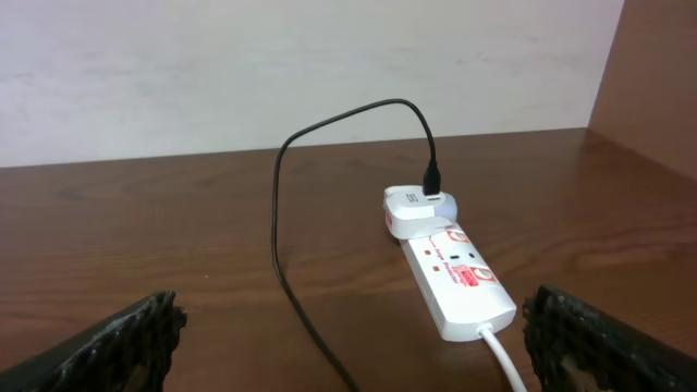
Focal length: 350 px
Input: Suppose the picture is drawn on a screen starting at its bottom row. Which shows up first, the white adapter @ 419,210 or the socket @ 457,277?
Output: the socket
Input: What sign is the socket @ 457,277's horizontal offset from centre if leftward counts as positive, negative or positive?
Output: negative
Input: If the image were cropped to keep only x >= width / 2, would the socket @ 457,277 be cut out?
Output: no
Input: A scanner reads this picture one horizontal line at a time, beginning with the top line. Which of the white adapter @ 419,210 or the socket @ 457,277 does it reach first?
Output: the white adapter
